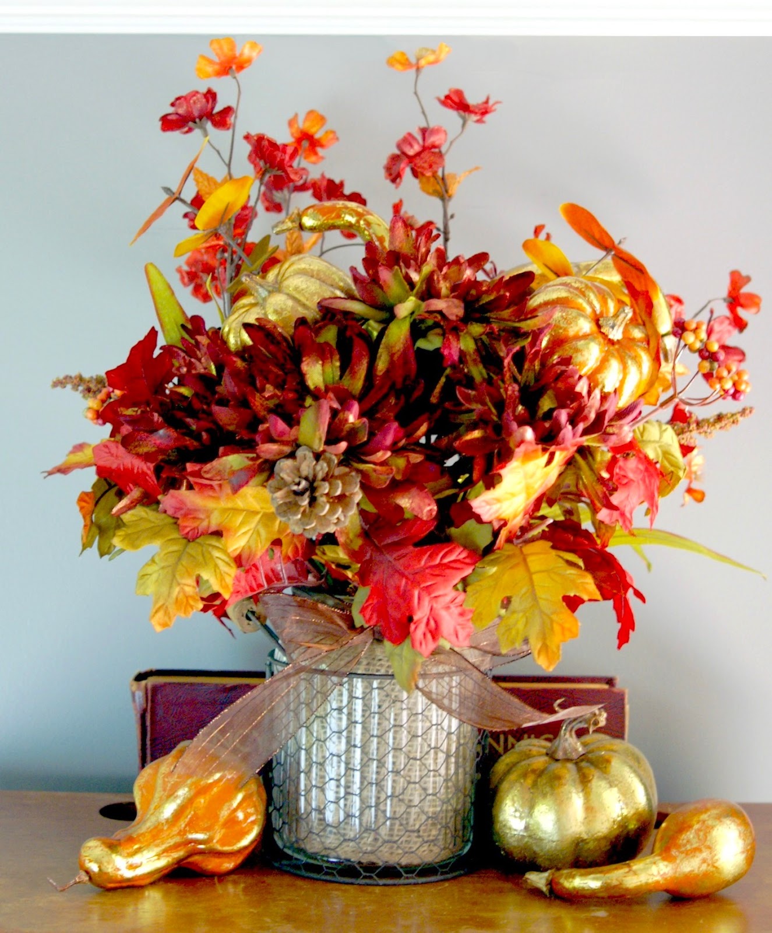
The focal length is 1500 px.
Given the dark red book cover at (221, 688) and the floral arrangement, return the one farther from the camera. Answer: the dark red book cover
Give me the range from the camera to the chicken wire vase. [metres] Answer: 1.021 m
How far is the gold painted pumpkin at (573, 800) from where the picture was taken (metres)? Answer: 1.031 m
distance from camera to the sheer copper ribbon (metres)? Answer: 1.017 m
